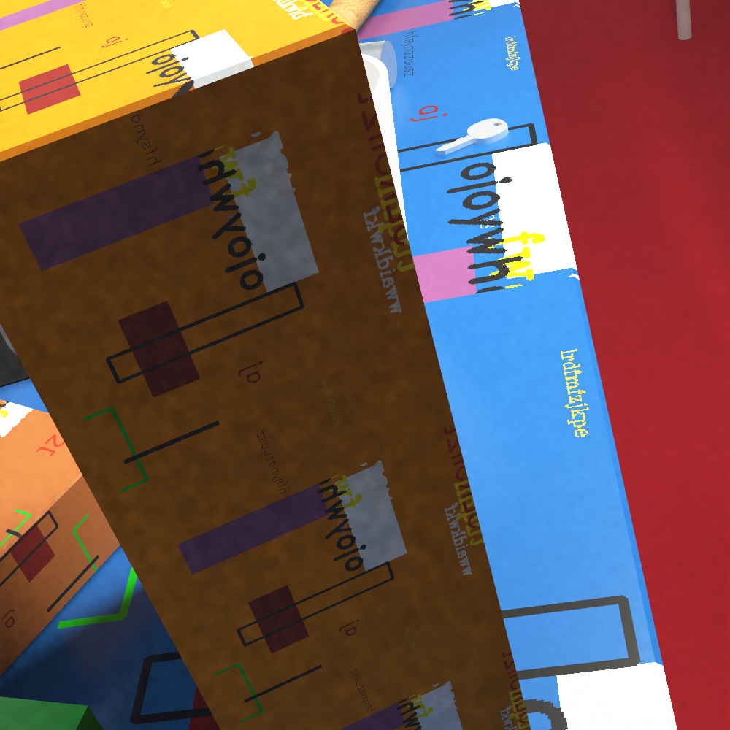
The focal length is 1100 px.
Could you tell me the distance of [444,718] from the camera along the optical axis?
0.215 meters

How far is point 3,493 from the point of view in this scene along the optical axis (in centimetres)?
36.8

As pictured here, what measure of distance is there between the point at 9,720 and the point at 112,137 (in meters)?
0.198

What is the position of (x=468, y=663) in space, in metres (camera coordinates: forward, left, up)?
(0.208, -0.020, -0.057)

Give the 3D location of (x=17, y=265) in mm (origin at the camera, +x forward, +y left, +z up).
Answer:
(137, 43, 12)

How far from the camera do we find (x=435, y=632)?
0.200 meters

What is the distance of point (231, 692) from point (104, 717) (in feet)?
0.520

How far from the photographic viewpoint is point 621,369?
1.572 m

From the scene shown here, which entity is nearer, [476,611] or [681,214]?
[476,611]

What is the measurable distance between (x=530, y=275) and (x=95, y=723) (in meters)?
0.260

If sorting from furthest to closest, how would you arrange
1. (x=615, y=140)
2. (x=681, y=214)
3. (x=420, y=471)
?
(x=615, y=140)
(x=681, y=214)
(x=420, y=471)

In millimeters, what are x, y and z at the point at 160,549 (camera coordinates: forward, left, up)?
(169, 31, -28)

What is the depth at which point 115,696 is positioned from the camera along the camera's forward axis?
33.6cm

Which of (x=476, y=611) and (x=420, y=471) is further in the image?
(x=476, y=611)

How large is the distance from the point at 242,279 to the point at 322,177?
1.8cm

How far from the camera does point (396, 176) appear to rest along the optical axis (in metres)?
0.420

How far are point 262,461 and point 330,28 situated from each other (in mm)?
65

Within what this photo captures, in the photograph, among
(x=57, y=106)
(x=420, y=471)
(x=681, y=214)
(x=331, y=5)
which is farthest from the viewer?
(x=681, y=214)

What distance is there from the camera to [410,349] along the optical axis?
0.165 meters

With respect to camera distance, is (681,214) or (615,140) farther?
(615,140)

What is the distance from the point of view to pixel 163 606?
17.5 centimetres

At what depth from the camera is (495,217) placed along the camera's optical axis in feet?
1.648

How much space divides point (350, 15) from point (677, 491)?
34.09 inches
